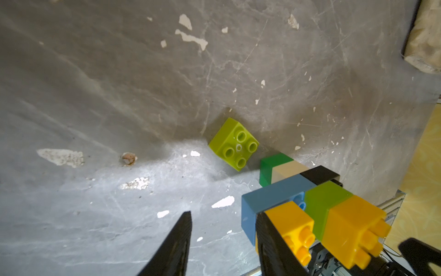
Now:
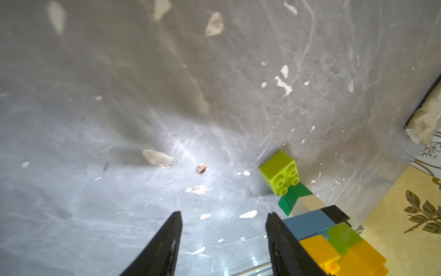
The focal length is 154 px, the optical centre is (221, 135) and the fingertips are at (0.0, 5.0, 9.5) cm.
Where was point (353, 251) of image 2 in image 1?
[335, 212]
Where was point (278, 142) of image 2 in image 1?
[220, 109]
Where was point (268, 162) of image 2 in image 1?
[216, 134]
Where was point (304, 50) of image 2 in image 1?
out of view
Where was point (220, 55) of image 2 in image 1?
[83, 20]
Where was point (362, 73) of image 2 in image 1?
[301, 2]
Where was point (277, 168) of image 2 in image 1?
[223, 138]
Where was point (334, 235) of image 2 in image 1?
[313, 199]
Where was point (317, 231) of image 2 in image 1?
[287, 199]
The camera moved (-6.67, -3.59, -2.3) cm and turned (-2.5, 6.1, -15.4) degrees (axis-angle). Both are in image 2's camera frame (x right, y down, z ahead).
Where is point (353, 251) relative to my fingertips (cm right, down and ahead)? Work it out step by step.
Match in image 1: (335, 212)
Lens distortion: small
Without the rotation = (335, 212) rotated by (2.5, -6.1, 15.4) degrees = (288, 222)
Disparity in x = 288 - 353 = -65 px
Pixels from centre = 288 - 221 = 67 px
Depth = (focal length * move right - pixels from centre * move ahead) / disparity = (154 * (-6.67) - 67 * (-2.3)) / (-65) = (-1027.18 - (-154.1)) / (-65) = -873.08 / (-65) = 13.4 cm
Right of the camera ≈ 11.5 cm
Down from the camera ≈ 9.4 cm
Offset = (right, down, depth) - fingertips = (11.5, 9.4, 13.4) - (0.0, 5.0, 9.5) = (11.5, 4.4, 3.9) cm
If I closed now, would that point be between the fingertips? no
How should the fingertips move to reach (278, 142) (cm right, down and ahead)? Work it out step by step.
Match in image 1: (220, 109)
Lens distortion: small
Without the rotation = (220, 109) rotated by (2.5, -6.1, 15.4) degrees = (212, 100)
Disparity in x = 212 - 278 = -66 px
Pixels from centre = 212 - 221 = -9 px
Depth = (focal length * move right - pixels from centre * move ahead) / disparity = (154 * (-6.67) - (-9) * (-2.3)) / (-66) = (-1027.18 - 20.7) / (-66) = -1047.88 / (-66) = 15.9 cm
Right of the camera = (x - centre x) * depth / focal length = (278 - 221) * 15.9 / 154 = 5.9 cm
Down from the camera = (y - centre y) * depth / focal length = (142 - 135) * 15.9 / 154 = 0.7 cm
Offset = (right, down, depth) - fingertips = (5.9, 0.7, 15.9) - (0.0, 5.0, 9.5) = (5.9, -4.3, 6.4) cm
If I closed now, would that point be between the fingertips? no
